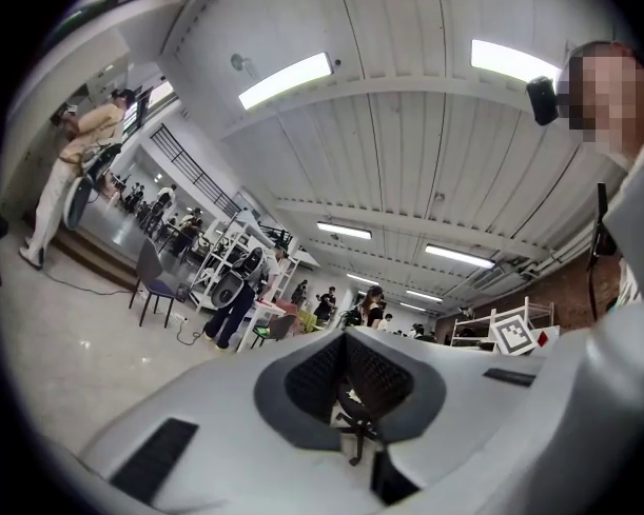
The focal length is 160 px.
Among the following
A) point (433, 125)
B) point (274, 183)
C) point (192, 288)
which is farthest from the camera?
point (274, 183)

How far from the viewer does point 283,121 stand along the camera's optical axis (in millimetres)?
1679

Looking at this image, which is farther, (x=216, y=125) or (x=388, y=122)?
(x=216, y=125)

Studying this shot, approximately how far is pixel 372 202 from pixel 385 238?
100.8 cm

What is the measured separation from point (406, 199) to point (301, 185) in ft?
6.134

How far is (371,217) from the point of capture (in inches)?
102.26

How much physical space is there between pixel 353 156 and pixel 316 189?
106.0 cm

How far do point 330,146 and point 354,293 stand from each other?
14.825ft

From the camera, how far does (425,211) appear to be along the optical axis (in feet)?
6.710

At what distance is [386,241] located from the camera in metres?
3.237

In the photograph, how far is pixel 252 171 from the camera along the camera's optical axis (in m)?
2.962

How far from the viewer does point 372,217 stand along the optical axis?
2588mm

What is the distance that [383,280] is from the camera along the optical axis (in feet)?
16.391

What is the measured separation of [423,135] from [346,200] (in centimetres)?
164.4

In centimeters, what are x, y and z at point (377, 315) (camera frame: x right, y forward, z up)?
(61.4, 165.1, -65.7)

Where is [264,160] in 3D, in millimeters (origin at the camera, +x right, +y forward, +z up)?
(-1086, 2535, 1743)

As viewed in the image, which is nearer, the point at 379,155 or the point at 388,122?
the point at 388,122

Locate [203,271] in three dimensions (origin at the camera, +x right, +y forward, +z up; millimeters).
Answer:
(-2257, 2703, -279)

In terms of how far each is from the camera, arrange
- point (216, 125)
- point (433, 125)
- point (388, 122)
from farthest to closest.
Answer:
1. point (216, 125)
2. point (388, 122)
3. point (433, 125)

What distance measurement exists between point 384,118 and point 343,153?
0.718 metres

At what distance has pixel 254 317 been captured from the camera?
1888 millimetres

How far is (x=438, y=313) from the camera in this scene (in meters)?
4.806

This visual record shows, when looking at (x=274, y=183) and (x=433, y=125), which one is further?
(x=274, y=183)
